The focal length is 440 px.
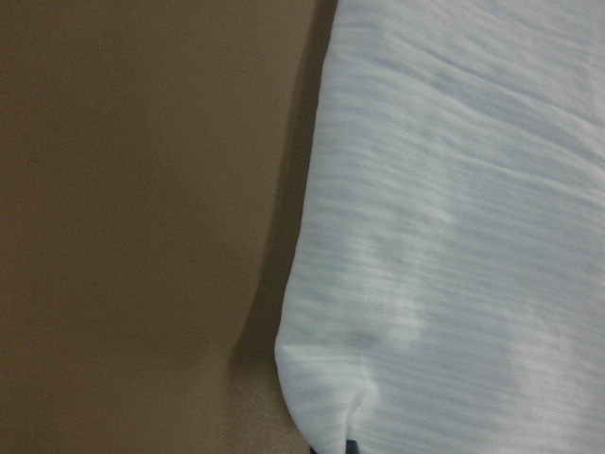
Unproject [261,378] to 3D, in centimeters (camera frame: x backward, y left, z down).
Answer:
(-15.7, 1.5, 5.3)

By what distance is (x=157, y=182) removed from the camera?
148 mm

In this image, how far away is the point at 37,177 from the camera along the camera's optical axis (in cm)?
14.2

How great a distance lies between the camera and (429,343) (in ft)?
0.53

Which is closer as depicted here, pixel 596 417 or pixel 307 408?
pixel 307 408

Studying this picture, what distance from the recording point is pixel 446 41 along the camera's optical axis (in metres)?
0.16

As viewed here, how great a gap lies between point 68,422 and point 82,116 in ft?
0.33

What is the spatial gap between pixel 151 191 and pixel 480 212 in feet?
0.39

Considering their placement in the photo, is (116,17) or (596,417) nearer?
(116,17)

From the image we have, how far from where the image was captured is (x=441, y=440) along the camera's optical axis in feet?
0.53

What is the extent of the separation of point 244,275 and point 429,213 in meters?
0.07

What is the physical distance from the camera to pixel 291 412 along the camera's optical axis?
150 millimetres

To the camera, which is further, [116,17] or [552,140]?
[552,140]

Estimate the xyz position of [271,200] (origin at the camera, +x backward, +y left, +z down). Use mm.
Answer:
(-155, 11, -10)

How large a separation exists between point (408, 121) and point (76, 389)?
0.15 meters

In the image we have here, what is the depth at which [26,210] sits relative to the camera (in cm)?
14.2

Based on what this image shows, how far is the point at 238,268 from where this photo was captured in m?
0.15

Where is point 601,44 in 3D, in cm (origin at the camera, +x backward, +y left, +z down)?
(-17.3, -11.9, -7.3)

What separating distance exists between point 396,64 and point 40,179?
12.5cm

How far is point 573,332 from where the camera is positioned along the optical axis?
0.17m

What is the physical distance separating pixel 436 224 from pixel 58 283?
132 mm
